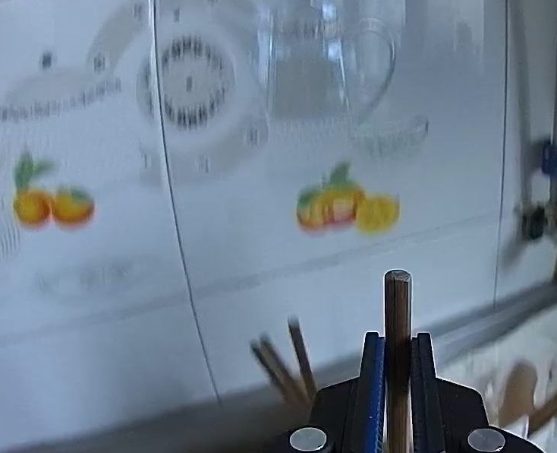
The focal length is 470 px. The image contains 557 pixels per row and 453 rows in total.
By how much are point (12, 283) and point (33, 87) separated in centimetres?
14.5

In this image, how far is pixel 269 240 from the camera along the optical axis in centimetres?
38.8

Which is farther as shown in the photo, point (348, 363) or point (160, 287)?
point (348, 363)

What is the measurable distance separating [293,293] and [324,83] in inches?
7.11

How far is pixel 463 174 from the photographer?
432 mm

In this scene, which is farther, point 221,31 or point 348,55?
point 348,55

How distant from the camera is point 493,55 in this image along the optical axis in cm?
40.2

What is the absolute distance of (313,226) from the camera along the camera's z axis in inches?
15.63

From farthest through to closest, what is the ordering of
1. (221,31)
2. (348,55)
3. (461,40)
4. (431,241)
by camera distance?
(431,241), (461,40), (348,55), (221,31)

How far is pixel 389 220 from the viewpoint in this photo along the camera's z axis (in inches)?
16.55

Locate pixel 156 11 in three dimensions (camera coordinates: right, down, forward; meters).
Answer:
(-0.095, -0.150, 0.305)

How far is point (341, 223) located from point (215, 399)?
0.200m

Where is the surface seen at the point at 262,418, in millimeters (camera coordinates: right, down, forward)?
(-21, 176, 410)

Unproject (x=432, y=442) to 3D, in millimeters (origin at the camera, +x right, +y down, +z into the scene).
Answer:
(25, 38, 73)

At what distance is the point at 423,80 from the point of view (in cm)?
38.8

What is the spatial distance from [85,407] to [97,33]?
11.88 inches

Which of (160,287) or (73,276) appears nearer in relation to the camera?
(73,276)

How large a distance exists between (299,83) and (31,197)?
0.733 ft

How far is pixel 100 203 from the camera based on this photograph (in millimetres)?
334

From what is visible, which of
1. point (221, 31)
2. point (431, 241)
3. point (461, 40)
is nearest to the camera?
point (221, 31)

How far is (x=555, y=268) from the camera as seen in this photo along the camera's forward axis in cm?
52.8

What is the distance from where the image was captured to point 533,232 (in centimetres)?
47.5

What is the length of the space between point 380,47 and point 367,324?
0.261 meters
